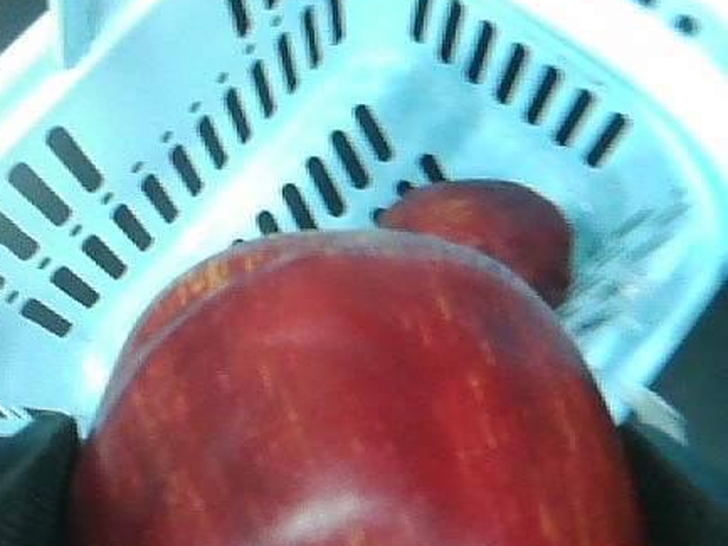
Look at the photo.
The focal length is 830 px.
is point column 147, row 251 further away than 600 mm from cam No.
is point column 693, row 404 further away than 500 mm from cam No.
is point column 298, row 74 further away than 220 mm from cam Yes.
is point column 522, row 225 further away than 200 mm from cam Yes.
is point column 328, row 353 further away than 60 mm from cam Yes.
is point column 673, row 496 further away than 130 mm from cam No.
